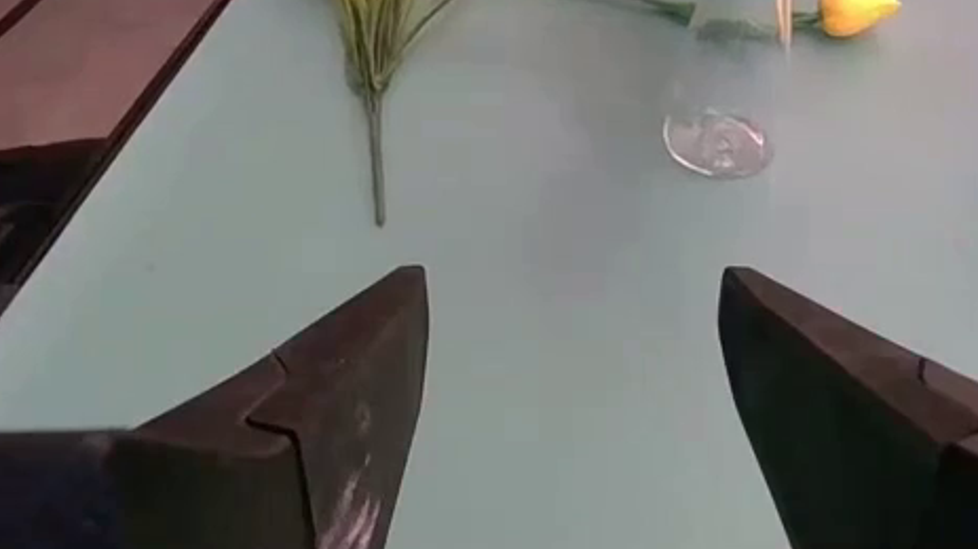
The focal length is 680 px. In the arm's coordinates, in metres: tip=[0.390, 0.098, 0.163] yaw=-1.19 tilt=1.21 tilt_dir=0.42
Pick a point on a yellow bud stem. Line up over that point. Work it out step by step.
Yellow bud stem: pixel (860, 5)
Going straight down, the gripper lands: below the picture
Gap right in the picture ≈ 0.186 m
Gap up in the picture ≈ 0.311 m
Picture right, in the arm's axes = (cos(yaw), sin(yaw)) = (cos(-1.19), sin(-1.19)) = (0.372, -0.928)
Picture up, in the arm's axes = (-sin(yaw), cos(yaw)) = (0.928, 0.372)
Move = gap right × picture right + gap up × picture up = 0.186 × (0.372, -0.928) + 0.311 × (0.928, 0.372) = (0.358, -0.057) m
Target = tip + move = (0.390, 0.098) + (0.358, -0.057) = (0.748, 0.041) m
Length of the move = √(0.358² + (-0.057)²) = 0.363 m
Lined up to begin with (within 0.02 m)? 0.363 ≥ 0.02, so no
